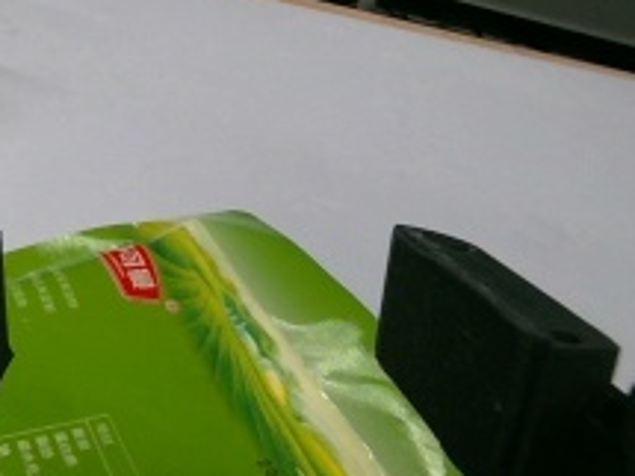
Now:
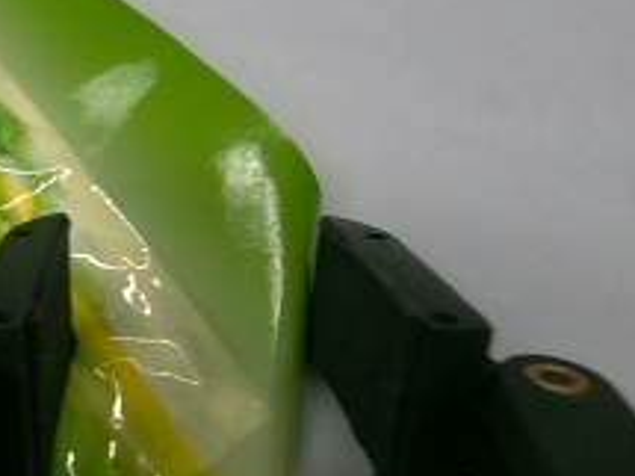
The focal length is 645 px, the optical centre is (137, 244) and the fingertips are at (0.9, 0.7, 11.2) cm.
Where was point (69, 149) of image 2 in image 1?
[301, 361]
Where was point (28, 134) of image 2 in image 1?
[277, 346]
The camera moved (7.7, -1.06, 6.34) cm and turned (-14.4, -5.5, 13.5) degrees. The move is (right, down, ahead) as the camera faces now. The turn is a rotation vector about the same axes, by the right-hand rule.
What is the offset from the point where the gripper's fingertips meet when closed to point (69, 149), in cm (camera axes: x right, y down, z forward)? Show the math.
In image 1: (301, 361)
Lens distortion: small
Without the rotation = (301, 361) rotated by (14.4, 5.5, -13.5) degrees = (372, 150)
Parallax in x = 372 - 69 = 303 px
Pixels from centre = 372 - 137 = 235 px
Depth = (focal length * move right - pixels from centre * move ahead) / parallax = (645 * 7.7 - 235 * 6.34) / 303 = (4966.5 - 1489.9) / 303 = 3476.6 / 303 = 11.5 cm
Right of the camera = (x - centre x) * depth / focal length = (69 - 137) * 11.5 / 645 = -1.2 cm
Down from the camera = (y - centre y) * depth / focal length = (149 - 244) * 11.5 / 645 = -1.7 cm
From the fingertips = (right, down, depth) - fingertips = (-1.2, -1.7, 11.5) - (0.9, 0.7, 11.2) = (-2.1, -2.4, 0.3) cm
Is that point where the fingertips would close? no
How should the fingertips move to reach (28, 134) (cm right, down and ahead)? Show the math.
In image 1: (277, 346)
Lens distortion: small
Without the rotation = (277, 346) rotated by (14.4, 5.5, -13.5) degrees = (344, 141)
Parallax in x = 344 - 28 = 316 px
Pixels from centre = 344 - 137 = 207 px
Depth = (focal length * move right - pixels from centre * move ahead) / parallax = (645 * 7.7 - 207 * 6.34) / 316 = (4966.5 - 1312.38) / 316 = 3654.12 / 316 = 11.6 cm
Right of the camera = (x - centre x) * depth / focal length = (28 - 137) * 11.6 / 645 = -2.0 cm
Down from the camera = (y - centre y) * depth / focal length = (134 - 244) * 11.6 / 645 = -2.0 cm
From the fingertips = (right, down, depth) - fingertips = (-2.0, -2.0, 11.6) - (0.9, 0.7, 11.2) = (-2.9, -2.7, 0.4) cm
Is that point where the fingertips would close? no
